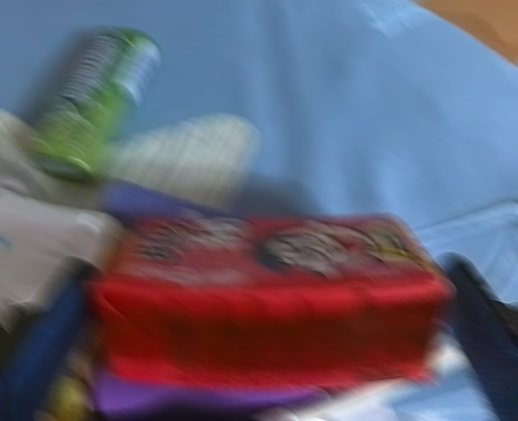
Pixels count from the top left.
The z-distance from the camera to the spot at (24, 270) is 5 in.
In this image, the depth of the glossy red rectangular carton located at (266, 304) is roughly 4 in.
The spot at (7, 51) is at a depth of 8 in.
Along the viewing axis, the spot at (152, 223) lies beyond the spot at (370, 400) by 1 in.
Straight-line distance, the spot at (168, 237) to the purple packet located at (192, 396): 2 in.
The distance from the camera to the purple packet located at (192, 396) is 4 in.
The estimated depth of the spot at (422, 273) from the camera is 4 in.
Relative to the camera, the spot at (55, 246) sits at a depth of 5 in.
